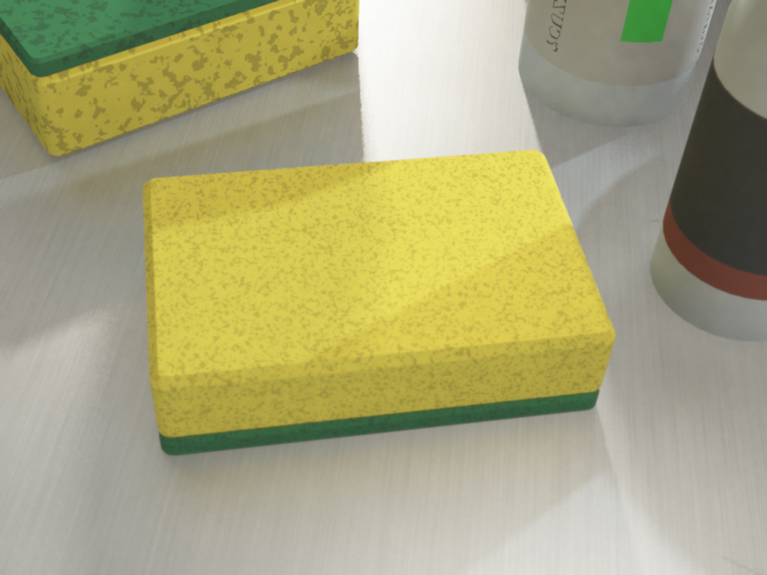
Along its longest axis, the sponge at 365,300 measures 9.8 centimetres.
